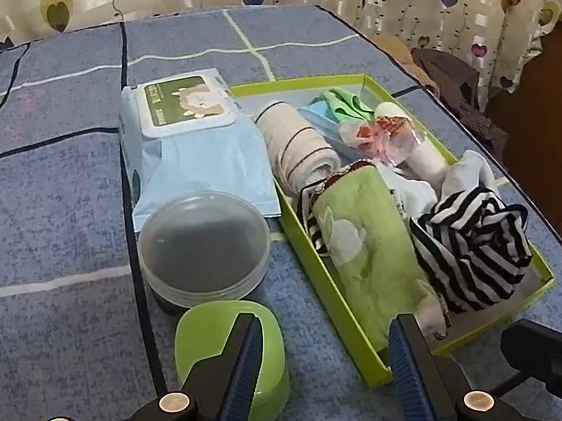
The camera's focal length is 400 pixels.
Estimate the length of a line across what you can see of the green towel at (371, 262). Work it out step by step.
Physical size ≈ 4.9 cm
Endpoints: (338, 277), (412, 244)
Size in the image = √((412 - 338)² + (277 - 244)²) = 81 px
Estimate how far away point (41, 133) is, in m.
0.32
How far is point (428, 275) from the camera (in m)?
0.22
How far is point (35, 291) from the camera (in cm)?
21.9
